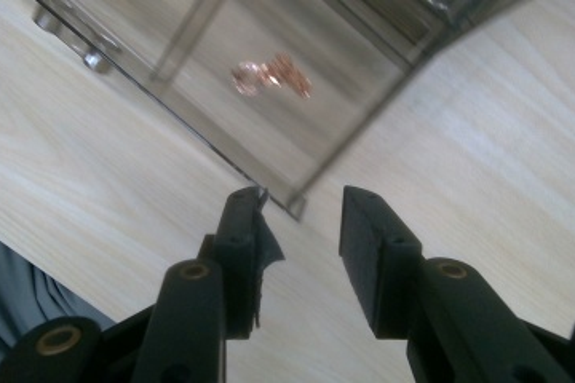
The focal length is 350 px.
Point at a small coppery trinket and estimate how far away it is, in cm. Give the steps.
Position in the image: (273, 74)
Edges: (232, 72), (304, 76)
Apparent size = √((304 − 232)² + (76 − 72)²) = 72 px
Physical size ≈ 3.6 cm
Distance = focal length × physical size ÷ apparent size = 350 × 3.6 ÷ 72 = 17.5 cm
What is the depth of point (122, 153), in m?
0.18
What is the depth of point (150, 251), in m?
0.19
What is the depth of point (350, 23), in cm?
16.6
